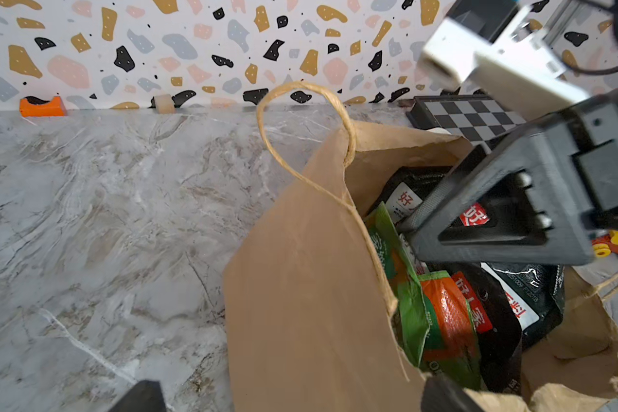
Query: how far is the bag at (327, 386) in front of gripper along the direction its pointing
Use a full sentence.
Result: The approach depth from the fingertips to the bag at (327, 386) is about 6.5 cm.
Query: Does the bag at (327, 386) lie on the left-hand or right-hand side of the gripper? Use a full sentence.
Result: The lateral correction needed for the bag at (327, 386) is to the right.
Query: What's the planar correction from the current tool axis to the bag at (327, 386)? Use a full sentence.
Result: In the gripper's frame, pointing the fingers straight at the bag at (327, 386) calls for a shift of 1.9 cm right and 8.6 cm down.
